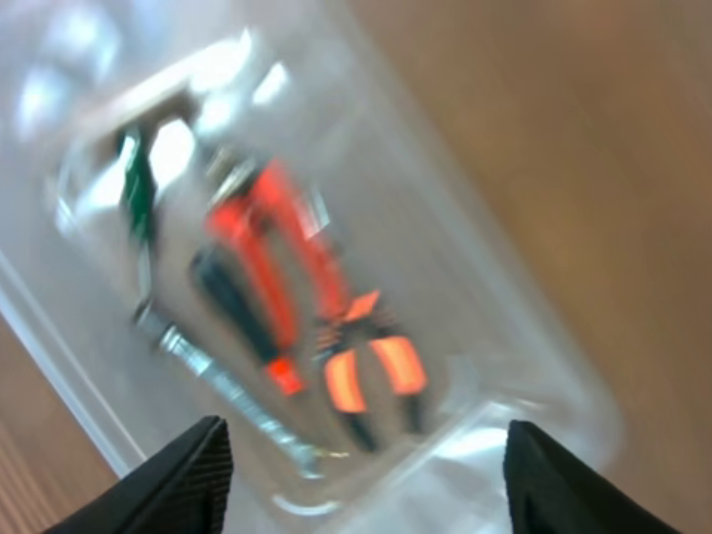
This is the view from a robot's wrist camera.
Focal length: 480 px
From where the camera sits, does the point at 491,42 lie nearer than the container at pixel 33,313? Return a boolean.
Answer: false
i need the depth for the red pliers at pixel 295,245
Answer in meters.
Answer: Depth: 0.317 m.
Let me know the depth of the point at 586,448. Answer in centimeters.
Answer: Roughly 33.4 cm from the viewpoint.
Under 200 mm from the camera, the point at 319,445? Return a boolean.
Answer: false
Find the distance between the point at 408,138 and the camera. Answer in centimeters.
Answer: Looks like 33.7 cm.
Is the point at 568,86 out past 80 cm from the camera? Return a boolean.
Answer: false
